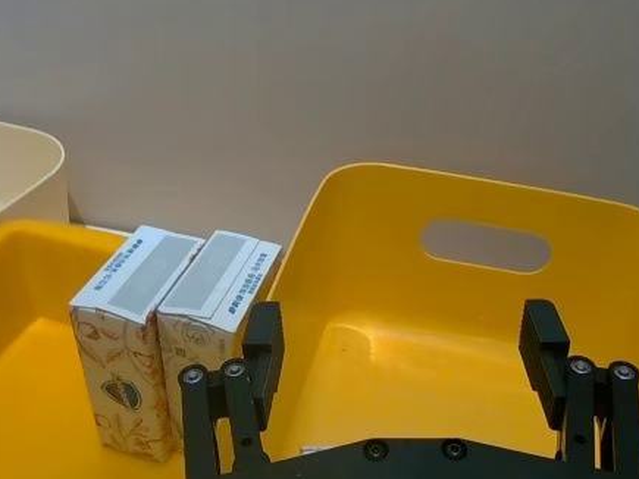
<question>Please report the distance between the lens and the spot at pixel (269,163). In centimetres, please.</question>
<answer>41.0 cm</answer>
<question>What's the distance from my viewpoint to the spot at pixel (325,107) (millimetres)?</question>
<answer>376 mm</answer>
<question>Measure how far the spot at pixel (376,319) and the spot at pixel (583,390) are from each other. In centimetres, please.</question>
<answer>24.4 cm</answer>
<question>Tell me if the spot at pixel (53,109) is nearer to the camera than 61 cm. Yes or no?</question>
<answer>yes</answer>
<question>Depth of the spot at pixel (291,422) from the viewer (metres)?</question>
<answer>0.326 m</answer>
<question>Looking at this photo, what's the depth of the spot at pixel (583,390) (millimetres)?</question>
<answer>142 mm</answer>
